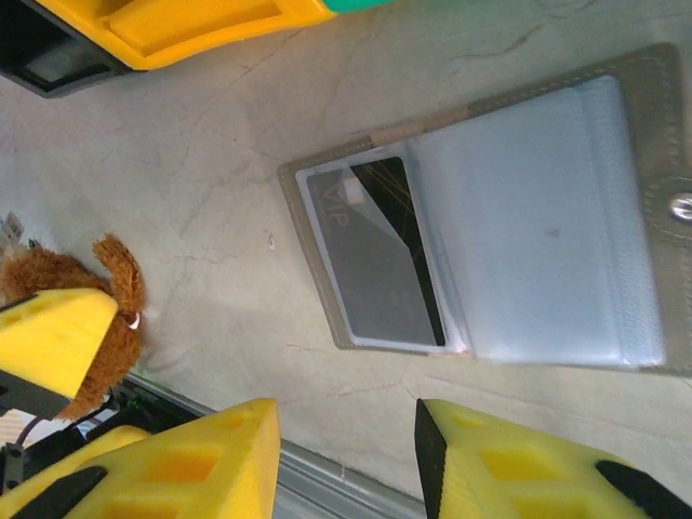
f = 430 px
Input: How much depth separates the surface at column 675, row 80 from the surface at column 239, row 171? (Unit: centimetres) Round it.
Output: by 12 cm
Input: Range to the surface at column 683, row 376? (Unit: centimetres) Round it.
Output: The depth is 14 cm.
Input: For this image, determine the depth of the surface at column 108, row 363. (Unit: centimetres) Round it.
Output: I'd estimate 38 cm.
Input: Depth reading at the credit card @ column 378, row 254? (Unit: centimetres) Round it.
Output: About 19 cm from the camera.
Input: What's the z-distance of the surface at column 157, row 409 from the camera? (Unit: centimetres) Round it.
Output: Somewhere near 44 cm.
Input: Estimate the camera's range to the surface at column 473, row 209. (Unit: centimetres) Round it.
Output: It's about 15 cm away.
